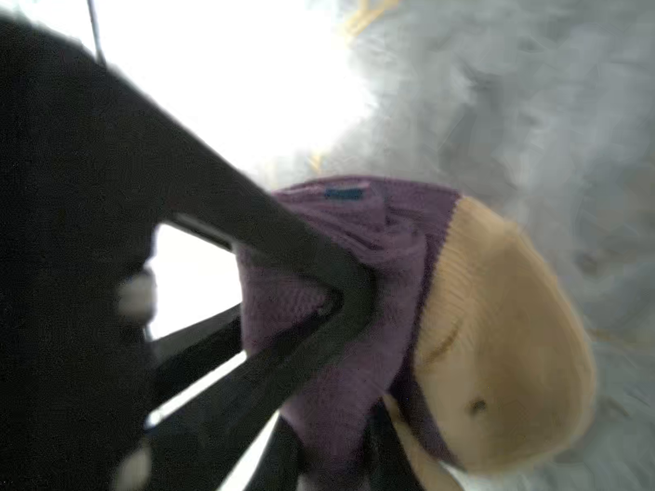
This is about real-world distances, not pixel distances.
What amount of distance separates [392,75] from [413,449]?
101mm

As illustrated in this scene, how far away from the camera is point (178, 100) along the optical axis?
0.408 feet

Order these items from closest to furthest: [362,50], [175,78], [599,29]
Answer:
[599,29]
[362,50]
[175,78]

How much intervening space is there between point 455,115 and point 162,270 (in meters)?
0.154

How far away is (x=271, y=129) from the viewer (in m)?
0.107

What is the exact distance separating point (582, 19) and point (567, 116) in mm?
21

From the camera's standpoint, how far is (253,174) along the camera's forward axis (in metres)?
0.115

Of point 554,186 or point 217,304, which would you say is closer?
point 554,186

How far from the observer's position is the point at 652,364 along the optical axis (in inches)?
2.87

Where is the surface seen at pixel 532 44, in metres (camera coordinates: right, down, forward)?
(0.053, -0.048, 0.070)

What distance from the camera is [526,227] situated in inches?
3.09

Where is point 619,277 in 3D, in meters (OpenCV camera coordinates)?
(0.076, 0.008, 0.072)

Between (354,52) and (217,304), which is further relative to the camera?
(217,304)

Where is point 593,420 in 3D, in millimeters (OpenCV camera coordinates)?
(77, 47, 81)

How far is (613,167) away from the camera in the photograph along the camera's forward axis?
2.69 inches

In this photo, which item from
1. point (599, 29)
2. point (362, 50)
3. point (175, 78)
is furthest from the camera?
point (175, 78)

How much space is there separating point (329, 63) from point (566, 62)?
0.066 m

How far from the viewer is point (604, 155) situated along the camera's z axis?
6.8cm

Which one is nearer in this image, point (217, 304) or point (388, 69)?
point (388, 69)

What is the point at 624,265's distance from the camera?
7.1cm

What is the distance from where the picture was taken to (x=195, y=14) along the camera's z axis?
0.366 feet
